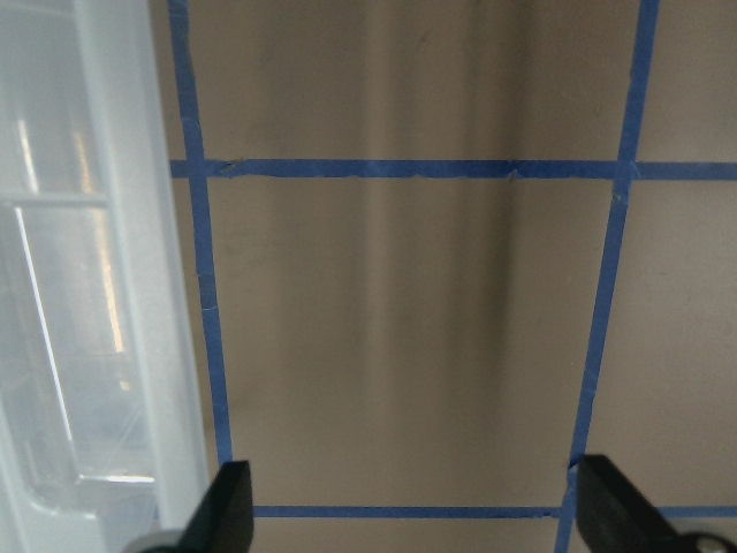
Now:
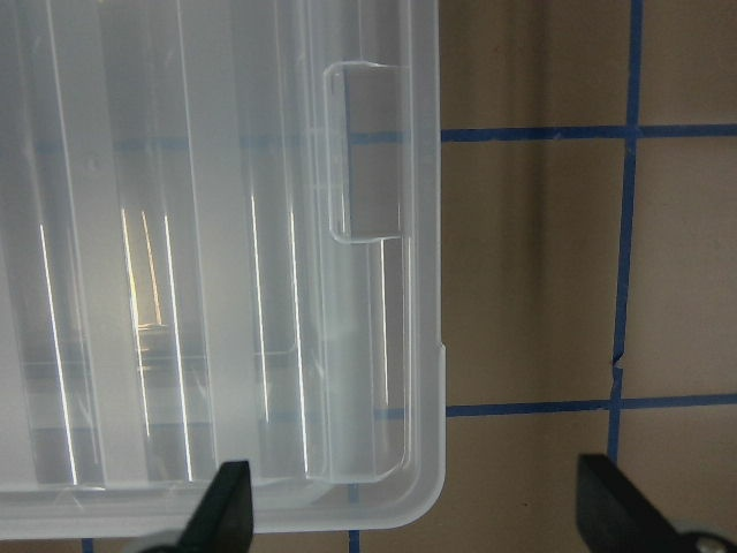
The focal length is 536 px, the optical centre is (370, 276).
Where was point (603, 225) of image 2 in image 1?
[571, 298]
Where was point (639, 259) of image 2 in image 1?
[618, 344]
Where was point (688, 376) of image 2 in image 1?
[666, 484]
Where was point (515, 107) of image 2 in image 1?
[451, 130]
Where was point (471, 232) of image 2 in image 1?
[384, 301]
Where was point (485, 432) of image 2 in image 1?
[399, 536]
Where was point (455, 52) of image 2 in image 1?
[361, 43]
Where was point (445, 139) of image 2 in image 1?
[345, 175]
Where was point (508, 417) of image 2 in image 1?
[429, 521]
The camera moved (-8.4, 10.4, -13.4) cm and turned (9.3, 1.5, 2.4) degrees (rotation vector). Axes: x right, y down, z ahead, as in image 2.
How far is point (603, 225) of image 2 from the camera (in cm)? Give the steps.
In image 1: (571, 298)
Lens distortion: small
Corrected for the turn = (571, 298) rotated by (-9.3, -1.5, -2.4) degrees = (561, 378)
Parallax in y = 378 - 225 = 153 px
Pixels from centre = 378 - 276 = 102 px
Depth = (focal length * move down - pixels from centre * move ahead) / parallax = (536 * 10.4 - 102 * (-13.4)) / 153 = (5574.4 - (-1366.8)) / 153 = 6941.2 / 153 = 45.4 cm
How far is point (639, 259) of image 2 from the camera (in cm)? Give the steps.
In image 1: (618, 344)
Lens distortion: small
Corrected for the turn = (618, 344) rotated by (-9.3, -1.5, -2.4) degrees = (613, 423)
Parallax in y = 423 - 259 = 164 px
Pixels from centre = 423 - 276 = 147 px
Depth = (focal length * move down - pixels from centre * move ahead) / parallax = (536 * 10.4 - 147 * (-13.4)) / 164 = (5574.4 - (-1969.8)) / 164 = 7544.2 / 164 = 46.0 cm
